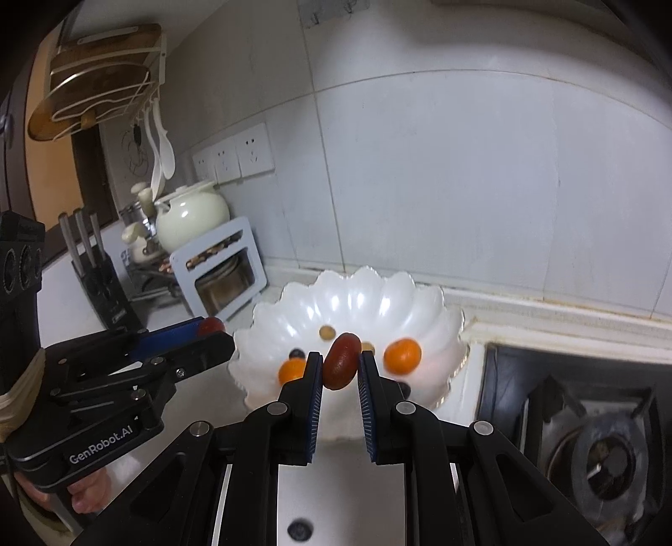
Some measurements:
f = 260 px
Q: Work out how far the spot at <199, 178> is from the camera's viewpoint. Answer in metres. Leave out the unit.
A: 0.515
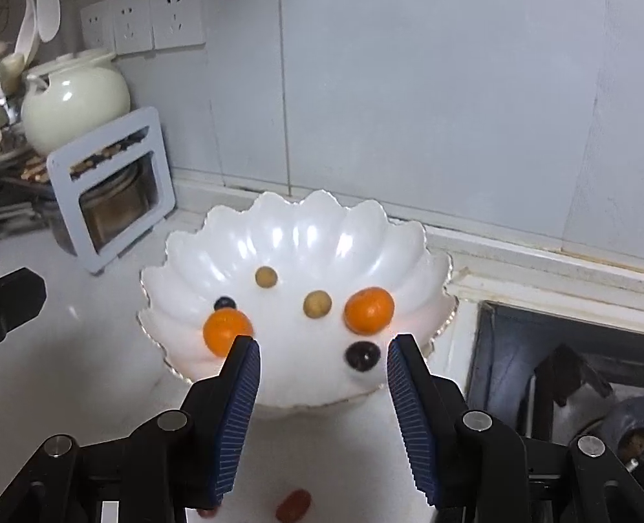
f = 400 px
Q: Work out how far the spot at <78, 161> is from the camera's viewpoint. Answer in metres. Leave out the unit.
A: 0.377
